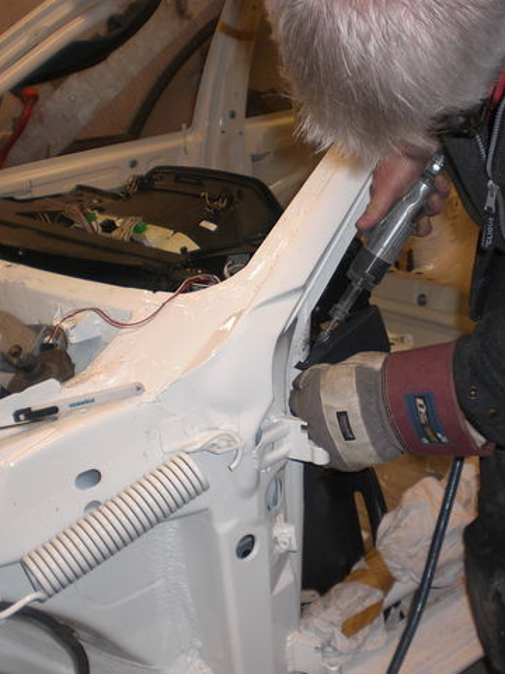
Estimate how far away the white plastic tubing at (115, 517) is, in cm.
83.0
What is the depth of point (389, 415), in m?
0.85
